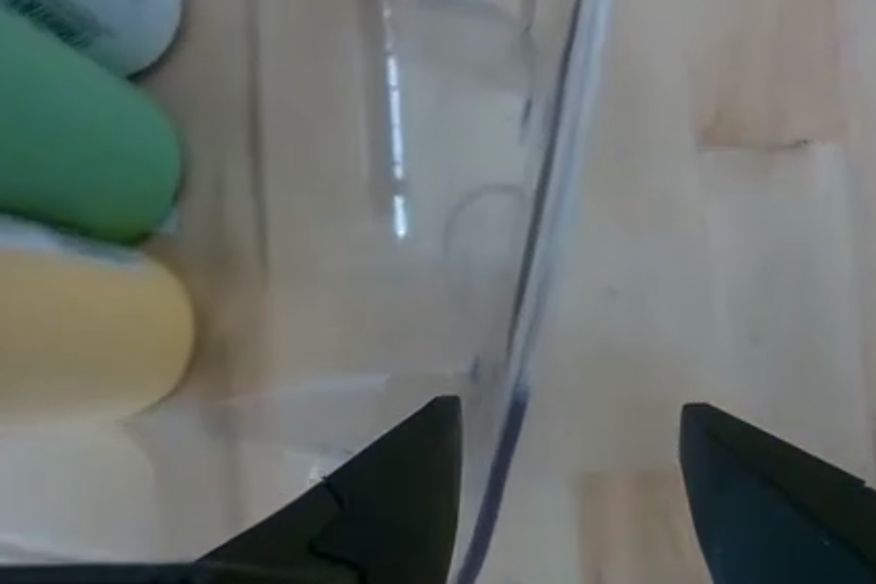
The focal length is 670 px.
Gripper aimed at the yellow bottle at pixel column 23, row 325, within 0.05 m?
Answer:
no
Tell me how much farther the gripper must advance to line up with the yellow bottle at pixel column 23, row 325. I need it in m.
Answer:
0.024 m
